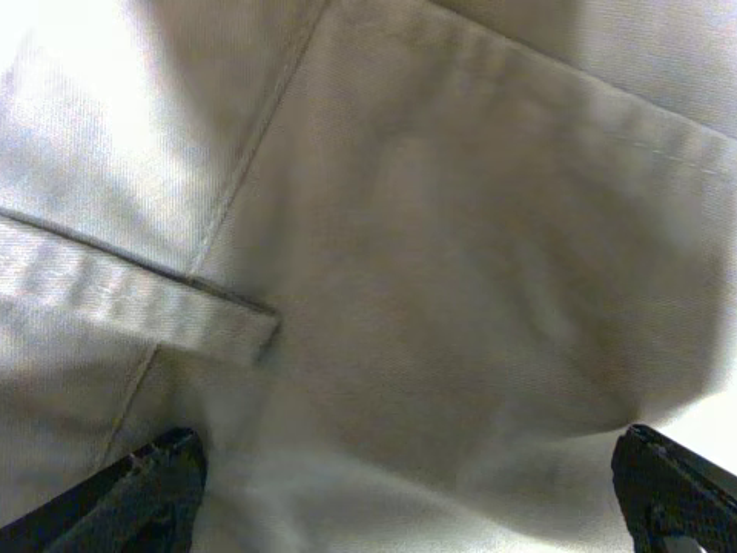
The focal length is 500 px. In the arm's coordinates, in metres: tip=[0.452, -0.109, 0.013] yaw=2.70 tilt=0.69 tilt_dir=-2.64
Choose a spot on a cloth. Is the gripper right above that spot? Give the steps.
Cloth: at (487, 183)
Where the gripper would land: (402, 452)
Gap right in the picture ≈ 0.014 m
Gap up in the picture ≈ 0.053 m
Picture right, in the arm's axes = (cos(yaw), sin(yaw)) = (cos(2.70), sin(2.70)) = (-0.904, 0.427)
Picture up, in the arm's axes = (-sin(yaw), cos(yaw)) = (-0.427, -0.904)
Move = gap right * picture right + gap up * picture up = 0.014 * (-0.904, 0.427) + 0.053 * (-0.427, -0.904) = (-0.035, -0.042) m
Goal = tip + move = (0.452, -0.109) + (-0.035, -0.042) = (0.417, -0.151) m
Length of the move = sqrt((-0.035)^2 + (-0.042)^2) = 0.055 m
Lined up (within 0.02 m)? 0.055 >= 0.02, so no
